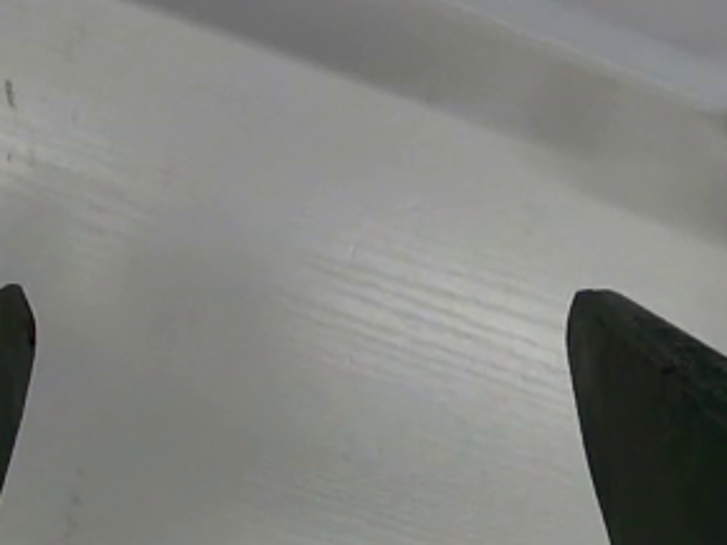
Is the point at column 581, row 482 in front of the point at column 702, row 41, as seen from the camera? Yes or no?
No

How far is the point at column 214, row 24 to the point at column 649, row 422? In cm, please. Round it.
23

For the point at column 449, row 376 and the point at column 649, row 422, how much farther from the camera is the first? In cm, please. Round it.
23

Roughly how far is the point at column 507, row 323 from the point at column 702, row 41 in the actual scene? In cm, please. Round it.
12

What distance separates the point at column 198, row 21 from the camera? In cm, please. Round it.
31

